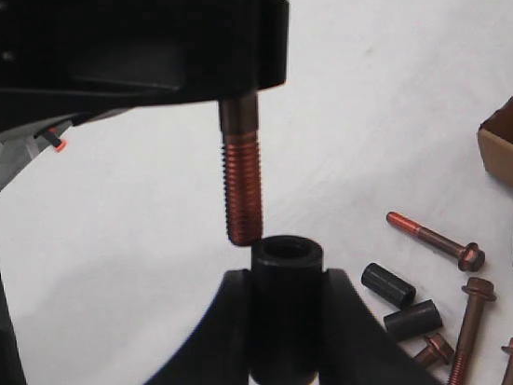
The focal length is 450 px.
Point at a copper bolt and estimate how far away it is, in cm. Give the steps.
Pixel: (479, 290)
Edge pixels: (465, 383), (481, 279)
Apparent size = sqrt((481 - 465)^2 + (383 - 279)^2) = 105 px
Physical size: about 6.1 cm
Depth = focal length * physical size / apparent size = 450 * 6.1 / 105 = 26.1 cm
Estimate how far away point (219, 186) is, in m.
0.447
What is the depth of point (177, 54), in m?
0.084
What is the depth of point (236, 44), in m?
0.084
